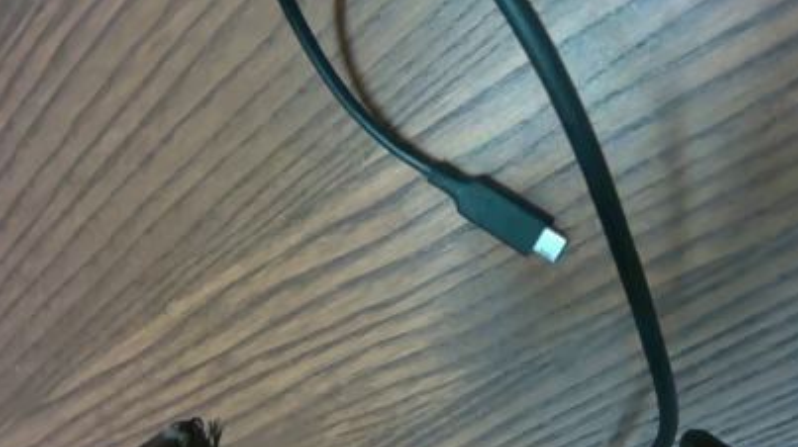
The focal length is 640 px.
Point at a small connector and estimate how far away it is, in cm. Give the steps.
Pixel: (492, 206)
Edges: (447, 180), (562, 250)
Size in the image = √((562 − 447)² + (250 − 180)²) = 135 px
Real size ≈ 3.6 cm
Distance = focal length × real size / size in the image = 640 × 3.6 / 135 = 17.1 cm
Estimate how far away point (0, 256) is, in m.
0.245
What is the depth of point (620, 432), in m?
0.178
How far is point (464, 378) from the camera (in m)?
0.191
